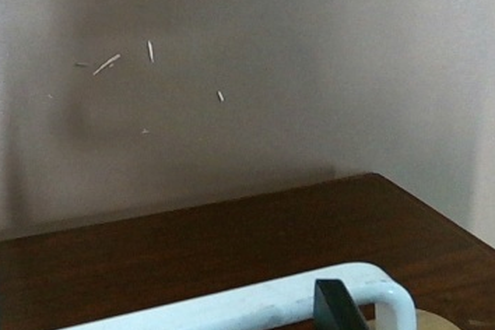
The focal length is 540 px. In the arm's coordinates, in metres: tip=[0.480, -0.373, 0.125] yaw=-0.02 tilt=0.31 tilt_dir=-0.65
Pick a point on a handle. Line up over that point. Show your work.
Handle: pixel (199, 325)
Spot straight below the gripper: (154, 291)
Offset right in the image ≈ 0.010 m
Offset up in the image ≈ -0.002 m
Image right, in the arm's axes = (cos(yaw), sin(yaw)) = (cos(-0.02), sin(-0.02)) = (1.000, -0.020)
Image up, in the arm's axes = (-sin(yaw), cos(yaw)) = (0.020, 1.000)
Move = offset right × image right + offset up × image up = 0.010 × (1.000, -0.020) + (-0.002) × (0.020, 1.000) = (0.010, -0.002) m
Goal = tip + move = (0.480, -0.373) + (0.010, -0.002) = (0.490, -0.375) m
Distance to move = √(0.010² + (-0.002)²) = 0.010 m
Lined up before moving (within 0.02 m)? 0.010 < 0.02, so yes
